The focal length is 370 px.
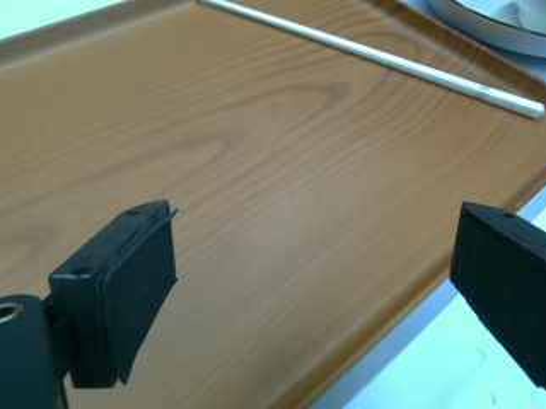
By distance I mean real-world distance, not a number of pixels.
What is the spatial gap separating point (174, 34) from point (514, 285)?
0.817 feet

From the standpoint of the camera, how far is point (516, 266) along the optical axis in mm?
76

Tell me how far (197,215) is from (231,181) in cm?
2.5

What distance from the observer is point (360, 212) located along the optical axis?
0.576 ft

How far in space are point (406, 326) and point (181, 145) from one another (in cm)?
13.8

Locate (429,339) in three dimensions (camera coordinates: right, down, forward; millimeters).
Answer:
(62, 54, 145)

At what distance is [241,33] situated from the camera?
255 millimetres

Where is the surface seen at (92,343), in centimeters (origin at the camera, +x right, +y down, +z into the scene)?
(-3.3, 2.5, 6.8)

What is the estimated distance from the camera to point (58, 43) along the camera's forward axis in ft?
0.783

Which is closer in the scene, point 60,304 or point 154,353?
point 60,304

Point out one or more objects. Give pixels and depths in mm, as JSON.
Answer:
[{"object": "brown wooden tray", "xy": [173, 128], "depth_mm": 203}, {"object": "plate", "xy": [514, 38], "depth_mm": 229}]

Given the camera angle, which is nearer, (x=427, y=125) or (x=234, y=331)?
(x=234, y=331)

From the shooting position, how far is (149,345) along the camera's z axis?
0.457 feet

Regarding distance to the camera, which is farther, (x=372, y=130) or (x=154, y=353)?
(x=372, y=130)

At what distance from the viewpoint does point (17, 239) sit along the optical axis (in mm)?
163

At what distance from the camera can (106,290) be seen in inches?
2.60

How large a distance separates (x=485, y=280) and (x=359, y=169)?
0.111 m

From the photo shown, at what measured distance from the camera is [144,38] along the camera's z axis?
9.80 inches
